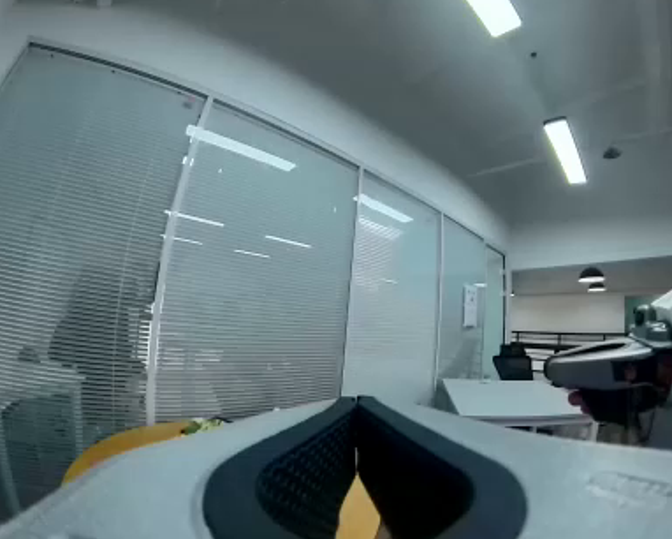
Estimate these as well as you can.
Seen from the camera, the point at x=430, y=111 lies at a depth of 268 cm.
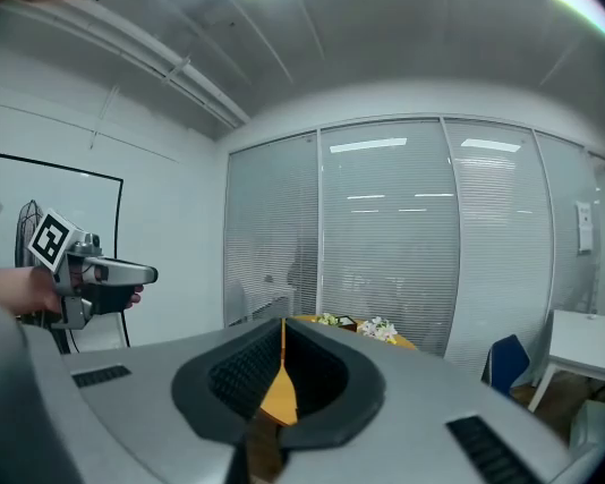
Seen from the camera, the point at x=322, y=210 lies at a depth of 144 cm.
